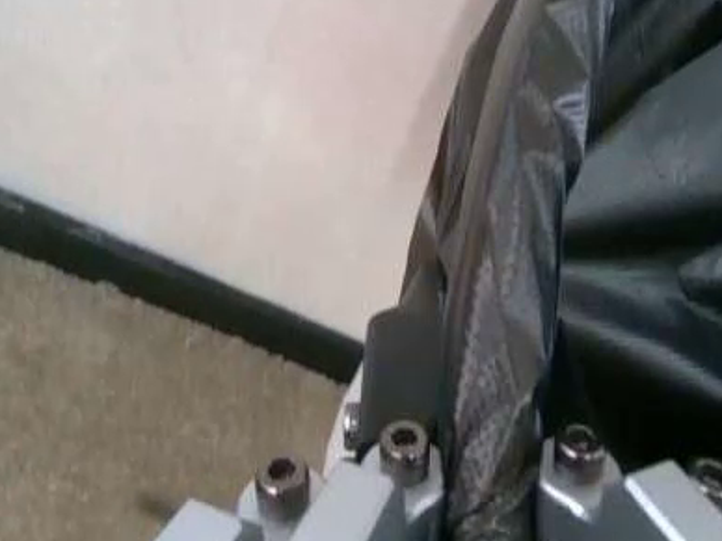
The surface at (404, 105) is how far from the camera?
45.2 cm or so.
Please determine whether the surface at (220, 15) is closer to the camera than the surface at (309, 173).
Yes.
distance camera the surface at (15, 173)
Looks like 51.3 cm.
How far back from the lens is the surface at (97, 231)?
Looks like 54.6 cm.
